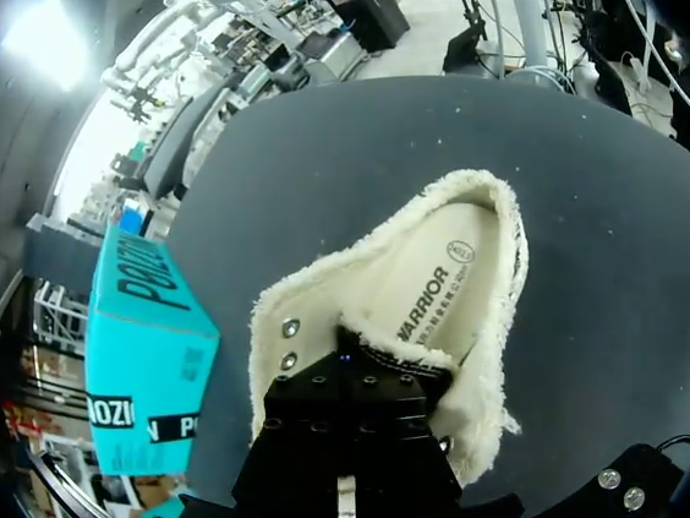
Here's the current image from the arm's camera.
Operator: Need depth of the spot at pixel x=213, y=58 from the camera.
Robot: 226.1 centimetres.
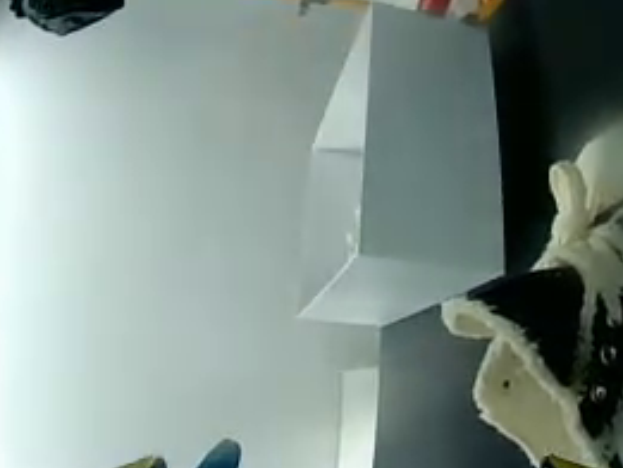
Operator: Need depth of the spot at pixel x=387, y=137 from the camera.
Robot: 45.2 centimetres.
